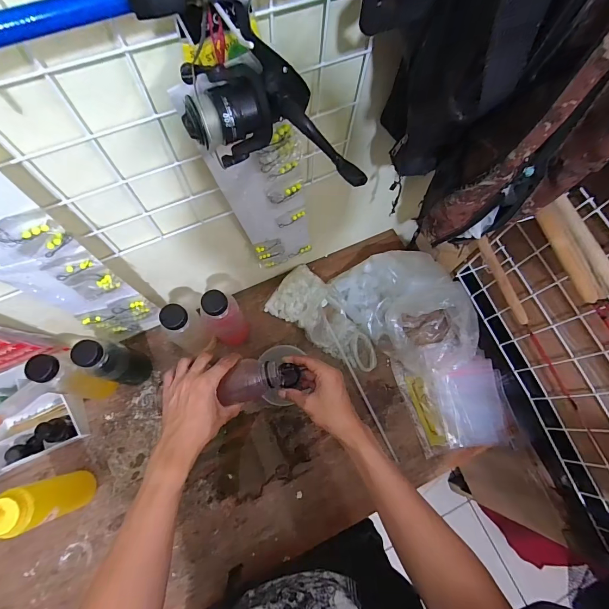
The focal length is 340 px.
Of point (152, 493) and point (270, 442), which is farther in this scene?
point (270, 442)

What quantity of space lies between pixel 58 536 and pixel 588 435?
0.922 m

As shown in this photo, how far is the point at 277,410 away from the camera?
0.677 meters

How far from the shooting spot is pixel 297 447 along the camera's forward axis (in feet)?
2.168

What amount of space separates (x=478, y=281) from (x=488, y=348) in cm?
15.1

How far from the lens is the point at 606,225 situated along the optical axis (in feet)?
1.448

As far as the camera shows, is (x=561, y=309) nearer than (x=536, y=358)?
Yes

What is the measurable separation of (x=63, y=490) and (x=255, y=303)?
0.473 m

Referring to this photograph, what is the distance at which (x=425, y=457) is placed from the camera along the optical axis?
25.59 inches

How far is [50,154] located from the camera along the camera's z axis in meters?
0.301

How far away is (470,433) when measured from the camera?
2.172 feet

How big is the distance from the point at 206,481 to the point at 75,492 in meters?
0.226

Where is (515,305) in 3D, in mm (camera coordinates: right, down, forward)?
(382, 2, 621)

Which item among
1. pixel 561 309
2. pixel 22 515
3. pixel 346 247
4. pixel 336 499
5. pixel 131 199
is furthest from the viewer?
pixel 346 247

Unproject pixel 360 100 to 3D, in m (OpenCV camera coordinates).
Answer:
(0.065, -0.237, 0.397)

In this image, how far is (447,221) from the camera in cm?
48.3

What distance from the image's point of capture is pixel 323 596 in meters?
0.389

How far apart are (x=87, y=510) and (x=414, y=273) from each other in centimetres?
72.5

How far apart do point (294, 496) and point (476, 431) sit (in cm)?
36.8

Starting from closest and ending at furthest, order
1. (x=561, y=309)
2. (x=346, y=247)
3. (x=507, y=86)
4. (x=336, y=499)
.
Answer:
(x=507, y=86), (x=561, y=309), (x=336, y=499), (x=346, y=247)

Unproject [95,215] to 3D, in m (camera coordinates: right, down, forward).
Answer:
(-0.234, -0.100, 0.384)

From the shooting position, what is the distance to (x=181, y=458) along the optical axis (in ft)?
1.389

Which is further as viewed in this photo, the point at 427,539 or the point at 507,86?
the point at 427,539
